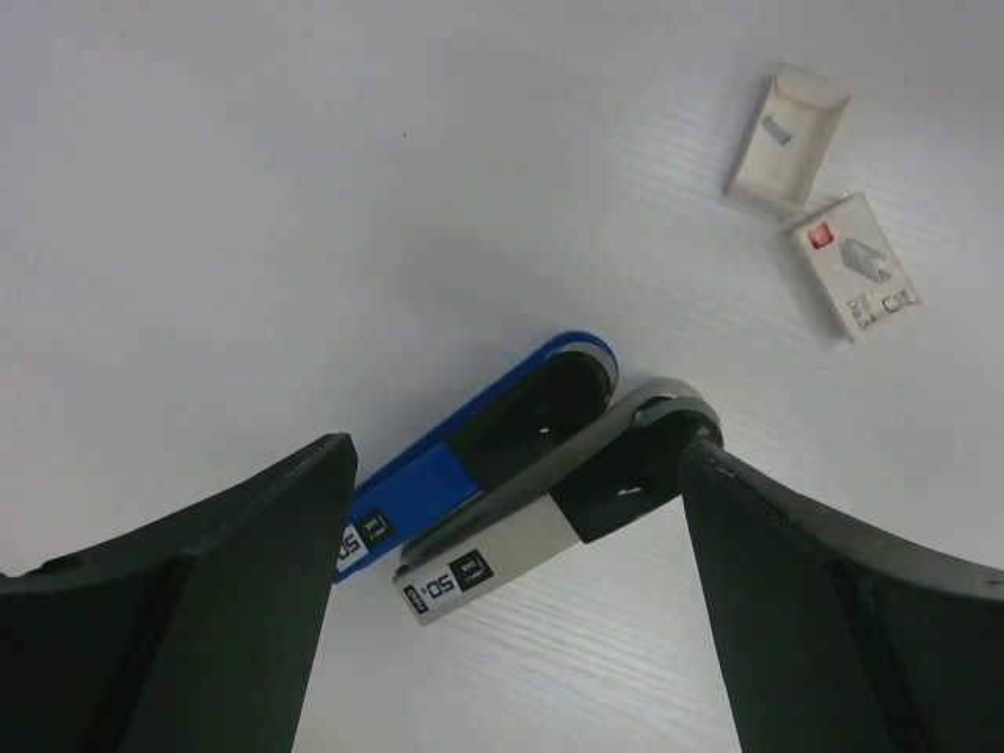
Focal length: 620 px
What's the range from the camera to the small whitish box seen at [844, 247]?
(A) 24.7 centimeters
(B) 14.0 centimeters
A
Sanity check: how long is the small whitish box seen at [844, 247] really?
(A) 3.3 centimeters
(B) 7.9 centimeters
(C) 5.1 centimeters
C
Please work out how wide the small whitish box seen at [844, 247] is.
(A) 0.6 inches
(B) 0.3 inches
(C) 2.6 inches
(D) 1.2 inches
D
